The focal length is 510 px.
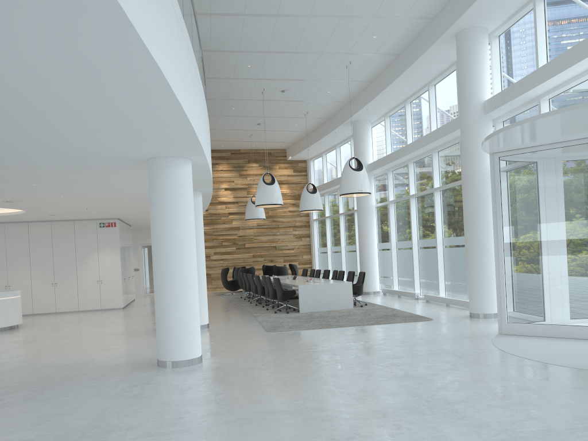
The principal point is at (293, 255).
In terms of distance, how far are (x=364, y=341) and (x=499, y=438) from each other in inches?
184

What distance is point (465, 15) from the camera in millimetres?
10179

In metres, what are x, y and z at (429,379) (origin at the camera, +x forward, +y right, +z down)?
(6.05, 1.61, 1.47)

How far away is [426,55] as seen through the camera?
12215 millimetres

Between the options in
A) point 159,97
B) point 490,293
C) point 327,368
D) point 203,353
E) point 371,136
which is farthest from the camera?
point 371,136

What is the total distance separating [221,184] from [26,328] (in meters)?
12.7

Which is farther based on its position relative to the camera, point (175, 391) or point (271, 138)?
point (271, 138)

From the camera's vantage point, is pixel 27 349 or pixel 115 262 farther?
pixel 115 262

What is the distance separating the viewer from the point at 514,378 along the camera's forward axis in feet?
19.4

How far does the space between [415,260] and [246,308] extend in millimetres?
5416

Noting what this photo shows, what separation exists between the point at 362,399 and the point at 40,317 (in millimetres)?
13521

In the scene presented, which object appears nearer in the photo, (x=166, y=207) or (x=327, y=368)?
(x=327, y=368)

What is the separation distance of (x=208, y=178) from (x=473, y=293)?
19.9 feet

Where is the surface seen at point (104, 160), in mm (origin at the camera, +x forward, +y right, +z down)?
(7517, -2793, -1406)

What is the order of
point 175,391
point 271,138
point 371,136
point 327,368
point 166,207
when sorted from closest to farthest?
1. point 175,391
2. point 327,368
3. point 166,207
4. point 371,136
5. point 271,138

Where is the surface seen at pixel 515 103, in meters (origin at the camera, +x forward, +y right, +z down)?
(9.93, 4.32, -2.98)

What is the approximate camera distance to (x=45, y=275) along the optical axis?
55.0 feet

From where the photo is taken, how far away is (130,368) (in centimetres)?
755

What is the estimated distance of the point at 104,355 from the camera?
28.9 ft

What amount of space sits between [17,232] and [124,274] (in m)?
3.67

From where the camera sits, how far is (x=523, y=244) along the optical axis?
8514 millimetres

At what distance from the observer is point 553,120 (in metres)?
6.57

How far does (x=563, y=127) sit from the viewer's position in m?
7.01
